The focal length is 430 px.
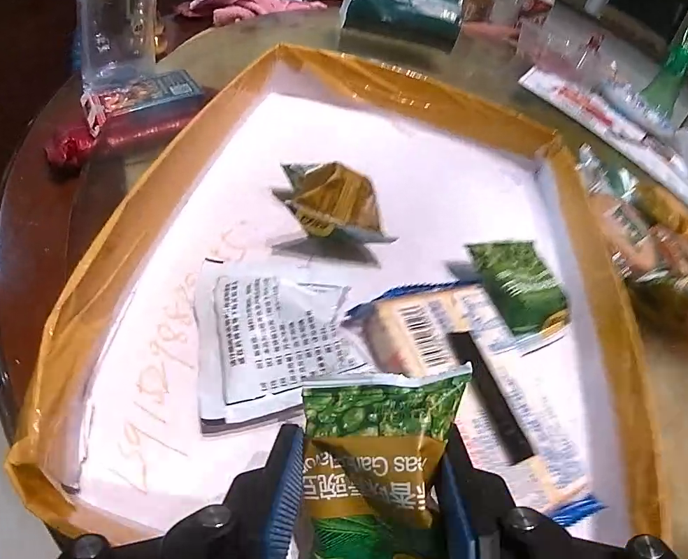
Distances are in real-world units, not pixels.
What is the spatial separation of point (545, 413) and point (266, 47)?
46.9 centimetres

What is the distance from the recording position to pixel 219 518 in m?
0.071

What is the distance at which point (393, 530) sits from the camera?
0.304ft

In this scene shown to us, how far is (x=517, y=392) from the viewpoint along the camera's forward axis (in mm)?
156

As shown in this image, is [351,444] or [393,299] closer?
[351,444]

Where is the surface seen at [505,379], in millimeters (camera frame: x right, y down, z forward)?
(64, 39, 159)

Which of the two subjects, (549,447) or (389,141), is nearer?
(549,447)

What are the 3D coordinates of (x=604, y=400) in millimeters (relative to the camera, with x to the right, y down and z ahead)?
(122, 54, 170)

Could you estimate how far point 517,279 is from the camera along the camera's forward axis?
0.195 m

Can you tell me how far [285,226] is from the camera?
0.216m

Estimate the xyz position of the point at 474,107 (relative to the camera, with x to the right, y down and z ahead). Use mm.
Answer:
(96, -132, 297)

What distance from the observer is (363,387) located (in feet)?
0.364

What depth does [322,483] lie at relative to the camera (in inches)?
4.10

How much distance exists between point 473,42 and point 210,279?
63.3cm

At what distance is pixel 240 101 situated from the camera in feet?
0.830

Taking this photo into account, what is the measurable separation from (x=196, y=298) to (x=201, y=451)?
0.218 ft

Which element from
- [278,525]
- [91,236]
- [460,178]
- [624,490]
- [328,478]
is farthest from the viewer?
[460,178]

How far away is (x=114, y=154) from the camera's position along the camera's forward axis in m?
0.274

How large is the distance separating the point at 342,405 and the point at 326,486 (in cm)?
2.2

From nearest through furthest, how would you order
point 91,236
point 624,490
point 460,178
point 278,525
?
point 278,525, point 624,490, point 91,236, point 460,178

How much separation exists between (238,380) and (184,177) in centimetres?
10.9

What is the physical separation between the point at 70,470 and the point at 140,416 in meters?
0.035
